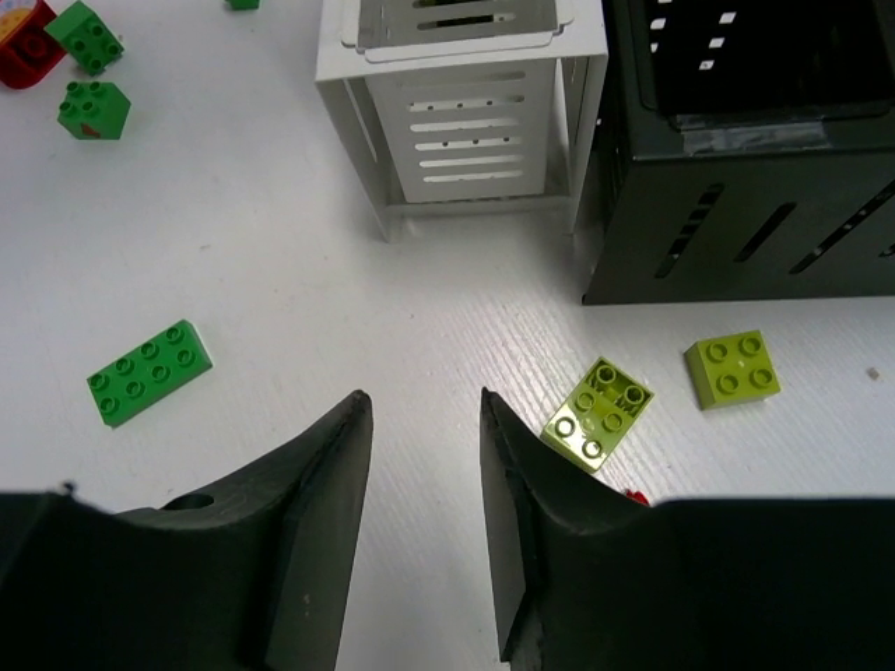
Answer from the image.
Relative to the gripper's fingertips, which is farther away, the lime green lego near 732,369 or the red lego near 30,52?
The red lego
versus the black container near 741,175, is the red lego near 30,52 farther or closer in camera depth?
Farther
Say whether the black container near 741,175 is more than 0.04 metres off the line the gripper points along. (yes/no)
Yes
